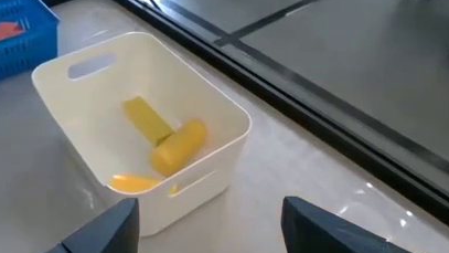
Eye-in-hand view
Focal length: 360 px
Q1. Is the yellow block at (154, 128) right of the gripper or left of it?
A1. Left.

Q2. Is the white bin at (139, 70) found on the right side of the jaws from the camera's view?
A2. No.

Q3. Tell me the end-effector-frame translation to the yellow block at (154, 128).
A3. 4.4 centimetres to the left, then 5.5 centimetres down, then 28.4 centimetres forward.

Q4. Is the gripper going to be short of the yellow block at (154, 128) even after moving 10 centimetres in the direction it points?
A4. Yes.

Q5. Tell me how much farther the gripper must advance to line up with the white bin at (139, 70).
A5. ~33.0 centimetres.

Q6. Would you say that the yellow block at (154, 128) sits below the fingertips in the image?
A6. No.

